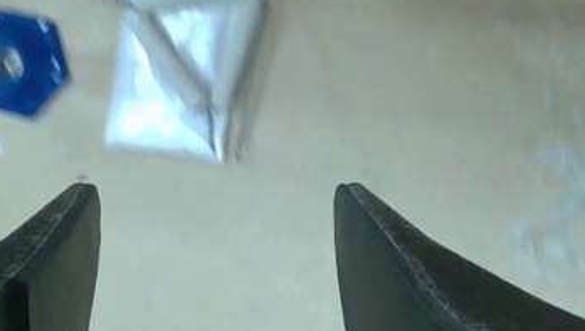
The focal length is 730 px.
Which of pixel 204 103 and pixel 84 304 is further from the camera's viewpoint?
pixel 204 103

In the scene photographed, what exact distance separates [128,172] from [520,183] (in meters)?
0.18

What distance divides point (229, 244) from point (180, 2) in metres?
0.12

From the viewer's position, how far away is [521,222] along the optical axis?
0.34 meters

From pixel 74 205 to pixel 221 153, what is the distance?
22.0cm

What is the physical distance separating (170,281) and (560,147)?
19.2 cm

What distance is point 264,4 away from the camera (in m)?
0.34

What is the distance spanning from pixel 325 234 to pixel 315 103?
0.06m

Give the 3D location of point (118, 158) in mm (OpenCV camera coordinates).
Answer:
(-88, -3, 360)

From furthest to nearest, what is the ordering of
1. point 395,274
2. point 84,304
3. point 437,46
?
point 437,46, point 84,304, point 395,274

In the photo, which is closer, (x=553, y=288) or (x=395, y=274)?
(x=395, y=274)

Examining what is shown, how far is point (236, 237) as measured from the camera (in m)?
0.36

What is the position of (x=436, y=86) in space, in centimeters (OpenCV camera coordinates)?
(6.4, -3.6, 33.5)

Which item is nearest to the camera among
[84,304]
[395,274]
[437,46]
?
[395,274]

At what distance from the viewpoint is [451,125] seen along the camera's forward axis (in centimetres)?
33.6

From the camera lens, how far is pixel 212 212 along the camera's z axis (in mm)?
357

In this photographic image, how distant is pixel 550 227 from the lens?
1.098ft

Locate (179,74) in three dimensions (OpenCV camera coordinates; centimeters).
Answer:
(-5.5, -4.4, 34.5)

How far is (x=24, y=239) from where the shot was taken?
10.7 cm

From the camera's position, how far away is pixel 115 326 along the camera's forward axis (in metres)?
0.37

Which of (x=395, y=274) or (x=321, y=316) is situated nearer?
(x=395, y=274)

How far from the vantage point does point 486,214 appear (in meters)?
0.34

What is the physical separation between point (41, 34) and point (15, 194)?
3.32 inches
